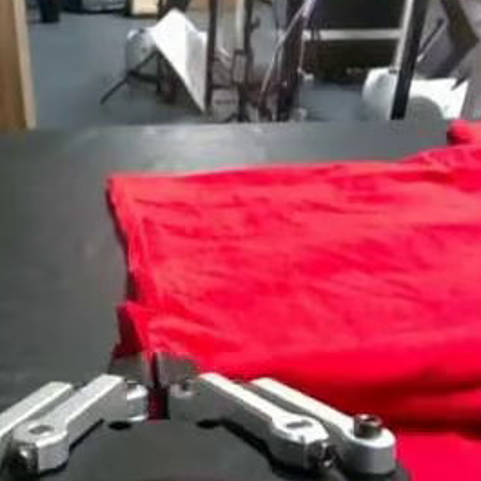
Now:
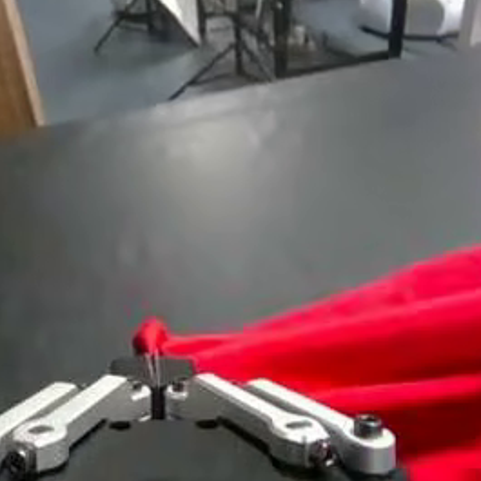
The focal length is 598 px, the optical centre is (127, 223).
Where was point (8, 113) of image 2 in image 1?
[1, 131]
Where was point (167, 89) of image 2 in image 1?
hidden
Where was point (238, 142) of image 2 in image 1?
[226, 168]
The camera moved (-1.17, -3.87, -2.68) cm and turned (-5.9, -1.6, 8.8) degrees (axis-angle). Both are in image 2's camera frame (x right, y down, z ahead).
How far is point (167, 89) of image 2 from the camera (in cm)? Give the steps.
Match in image 1: hidden, so can't triangulate
Depth by eye ≈ 270.3 cm
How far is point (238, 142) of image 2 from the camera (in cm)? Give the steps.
Match in image 1: (226, 168)
Lens distortion: small
With the camera's turn undone = (226, 168) rotated by (5.9, 1.6, -8.8) degrees = (230, 89)
Shift in y = 89 - 142 = -53 px
Pixels from centre = 89 - 223 = -134 px
Depth = (focal length · move down - pixels from centre · move ahead) / shift = (598 · (-3.87) - (-134) · (-2.68)) / (-53) = (-2314.26 - 359.12) / (-53) = -2673.38 / (-53) = 50.4 cm
